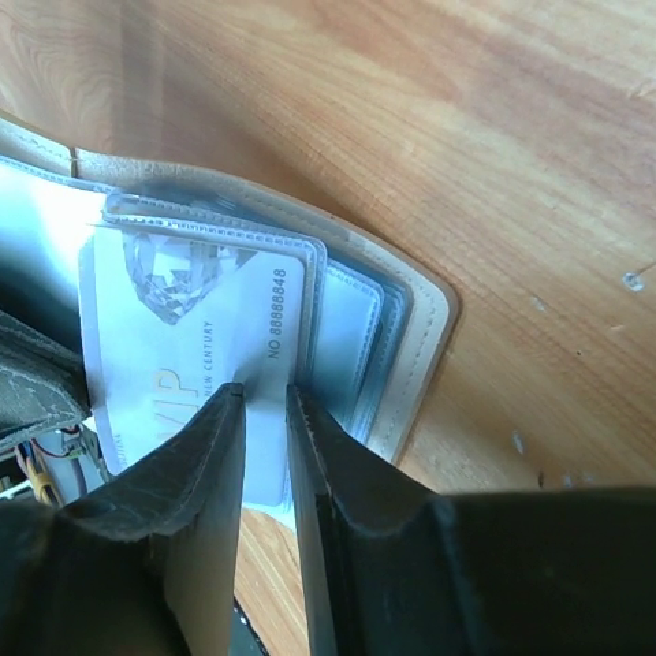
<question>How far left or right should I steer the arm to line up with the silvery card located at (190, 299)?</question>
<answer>Estimate: 1.5 centimetres to the left.</answer>
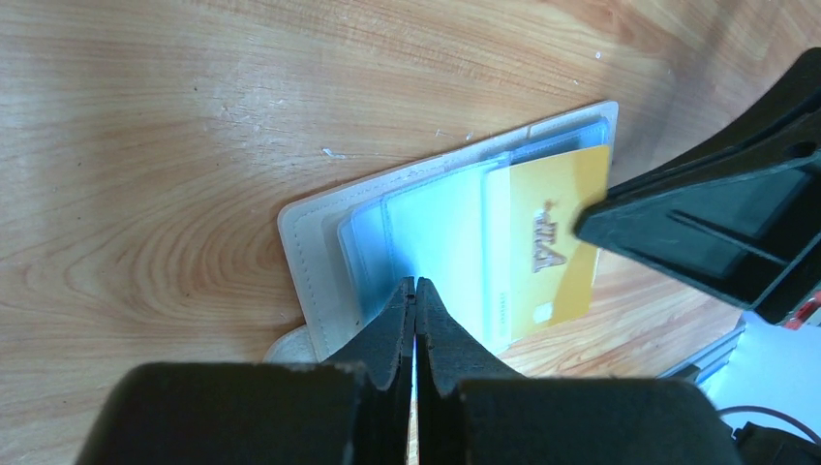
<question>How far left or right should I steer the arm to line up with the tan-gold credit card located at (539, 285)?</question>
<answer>Estimate: 5.6 centimetres to the right.</answer>
